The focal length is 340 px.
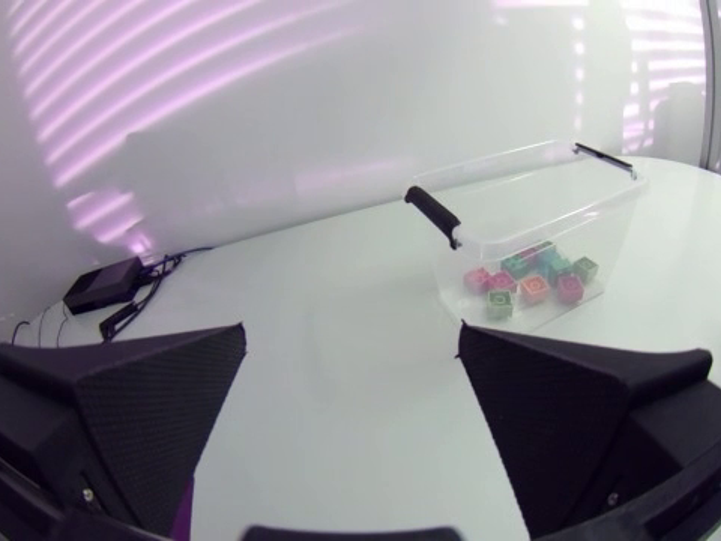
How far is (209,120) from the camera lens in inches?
24.43

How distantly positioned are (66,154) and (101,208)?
178mm

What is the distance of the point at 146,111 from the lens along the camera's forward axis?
0.578m

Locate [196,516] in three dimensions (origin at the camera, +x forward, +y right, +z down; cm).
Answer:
(27.0, -17.6, 27.6)

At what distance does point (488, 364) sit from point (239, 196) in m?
0.735

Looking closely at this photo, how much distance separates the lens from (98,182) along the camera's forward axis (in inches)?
25.20

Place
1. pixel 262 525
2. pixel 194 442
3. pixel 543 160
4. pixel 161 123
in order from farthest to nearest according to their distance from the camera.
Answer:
pixel 161 123
pixel 543 160
pixel 262 525
pixel 194 442

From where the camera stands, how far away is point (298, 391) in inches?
15.86

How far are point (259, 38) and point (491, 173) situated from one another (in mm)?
515

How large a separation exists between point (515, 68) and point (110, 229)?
42.83 inches

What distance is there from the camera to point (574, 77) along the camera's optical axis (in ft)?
2.121

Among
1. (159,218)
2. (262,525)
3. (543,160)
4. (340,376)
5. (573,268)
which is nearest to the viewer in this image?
(262,525)

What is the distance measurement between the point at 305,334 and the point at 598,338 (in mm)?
403

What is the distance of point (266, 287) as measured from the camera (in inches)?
23.47

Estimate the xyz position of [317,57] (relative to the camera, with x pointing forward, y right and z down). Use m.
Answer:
(0.582, -0.084, -0.423)

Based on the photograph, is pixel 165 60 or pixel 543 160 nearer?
pixel 543 160

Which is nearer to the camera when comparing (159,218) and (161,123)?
(161,123)

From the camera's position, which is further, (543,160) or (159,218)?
(159,218)

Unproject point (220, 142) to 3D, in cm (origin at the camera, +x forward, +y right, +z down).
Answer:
(65.1, -30.2, -27.3)

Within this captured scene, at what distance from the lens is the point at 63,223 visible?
2.210 feet

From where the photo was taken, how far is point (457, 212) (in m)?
0.442

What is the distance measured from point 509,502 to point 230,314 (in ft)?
1.639

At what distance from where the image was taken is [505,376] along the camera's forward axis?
0.081m
